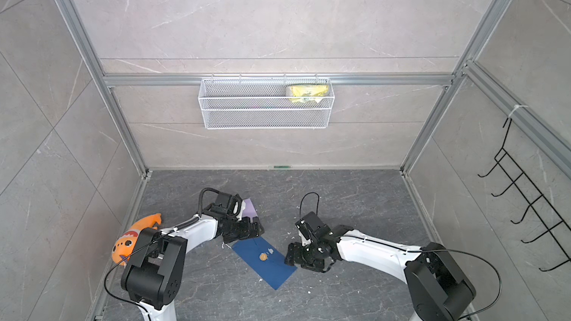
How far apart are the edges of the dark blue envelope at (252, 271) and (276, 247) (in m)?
0.12
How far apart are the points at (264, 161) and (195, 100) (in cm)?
46.2
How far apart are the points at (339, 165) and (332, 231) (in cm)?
64.8
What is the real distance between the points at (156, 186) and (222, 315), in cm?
62.2
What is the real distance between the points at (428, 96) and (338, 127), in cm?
32.8
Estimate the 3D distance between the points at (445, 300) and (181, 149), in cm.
104.9
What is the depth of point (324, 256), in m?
0.68
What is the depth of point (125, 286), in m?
0.51
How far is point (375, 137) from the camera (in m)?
1.15
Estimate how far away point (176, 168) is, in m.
1.25
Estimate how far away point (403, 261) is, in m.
0.50
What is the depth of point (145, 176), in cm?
124.6
